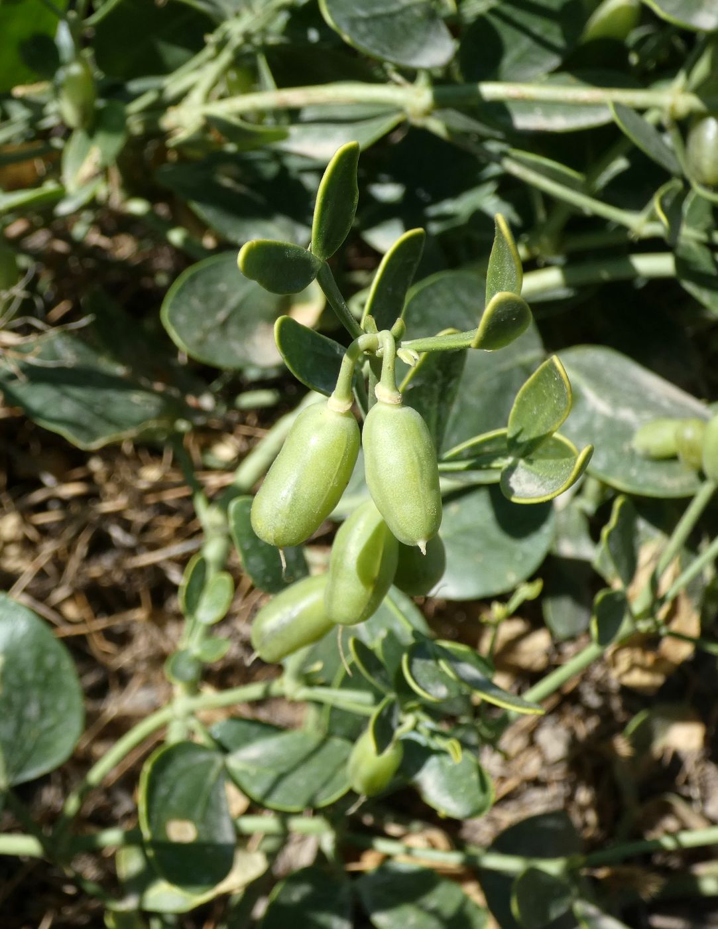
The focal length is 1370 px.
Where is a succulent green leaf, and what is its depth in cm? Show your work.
Location: (186, 817)
Edges: (176, 742), (197, 893)
Apparent size = sqrt((197 - 176)^2 + (893 - 742)^2) = 152 px
Real size ≈ 3.0 cm
Depth = focal length * real size / apparent size = 1370 * 3.0 / 152 = 27.0 cm
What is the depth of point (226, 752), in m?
0.279
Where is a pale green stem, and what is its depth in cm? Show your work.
Location: (439, 99)
Edges: (166, 113), (709, 99)
Apparent size = sqrt((709 - 166)^2 + (113 - 99)^2) = 543 px
Real size ≈ 10.5 cm
Depth = focal length * real size / apparent size = 1370 * 10.5 / 543 = 26.5 cm
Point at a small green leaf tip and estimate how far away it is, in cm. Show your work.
Location: (336, 202)
Edges: (322, 260), (350, 142)
Apparent size = sqrt((350 - 322)^2 + (260 - 142)^2) = 121 px
Real size ≈ 1.6 cm
Depth = focal length * real size / apparent size = 1370 * 1.6 / 121 = 18.1 cm
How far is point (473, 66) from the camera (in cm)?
27.9
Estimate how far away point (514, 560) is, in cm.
28.3
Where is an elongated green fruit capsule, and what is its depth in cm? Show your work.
Location: (402, 472)
Edges: (378, 385), (423, 550)
Apparent size = sqrt((423 - 378)^2 + (550 - 385)^2) = 171 px
Real size ≈ 2.3 cm
Depth = focal length * real size / apparent size = 1370 * 2.3 / 171 = 18.4 cm
